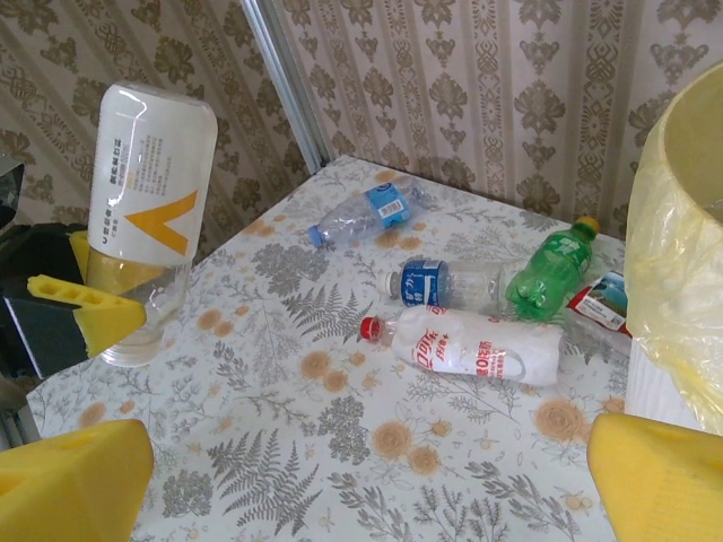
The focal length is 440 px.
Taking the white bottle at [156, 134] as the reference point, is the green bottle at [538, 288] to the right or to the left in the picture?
right
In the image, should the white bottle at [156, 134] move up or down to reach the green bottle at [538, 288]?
down
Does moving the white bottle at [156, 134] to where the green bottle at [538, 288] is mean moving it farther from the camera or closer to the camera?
farther
